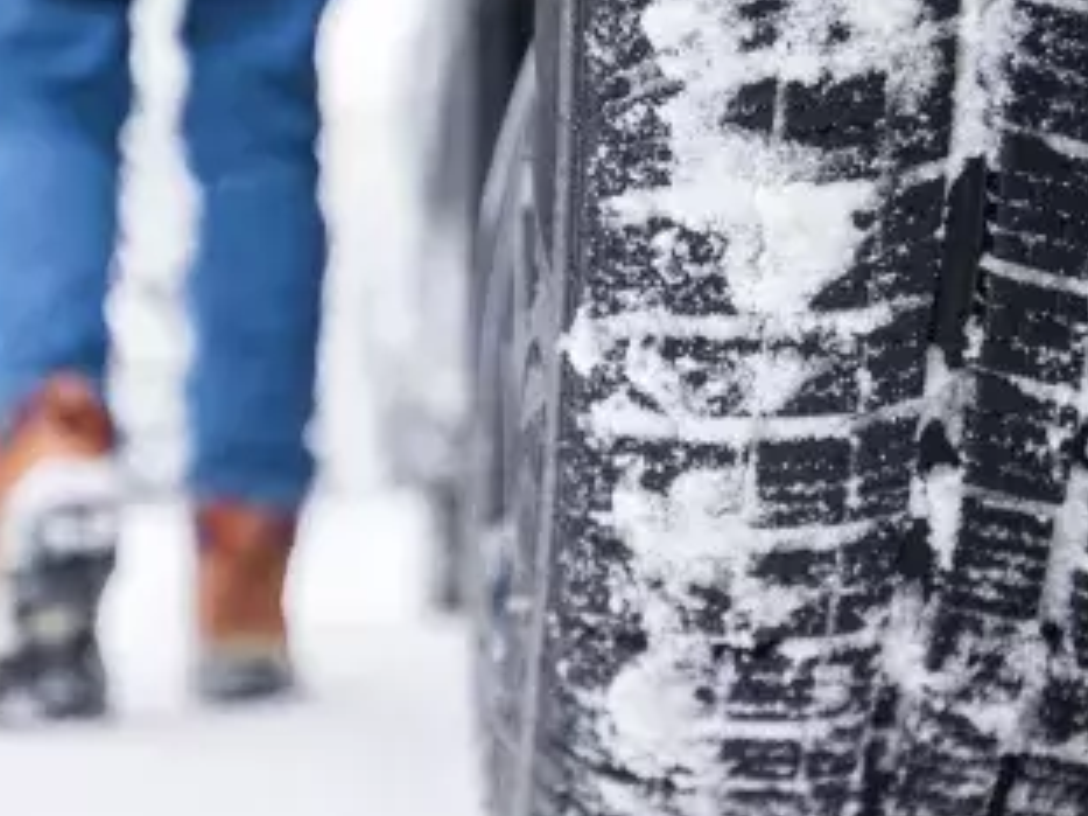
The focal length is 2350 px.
Any idea how far the brown boot located at column 47, row 555 is from the boot sole located at column 50, row 646?
=> 0.07 m
Jaw opening for the boot sole located at column 50, row 646?
=> 0.08 m
If I'm looking through this camera, how far away is the boot sole located at column 50, row 646?
=> 1.77 m
How far off is the brown boot located at column 47, row 555 from whoever took this picture?
=> 1.77 m
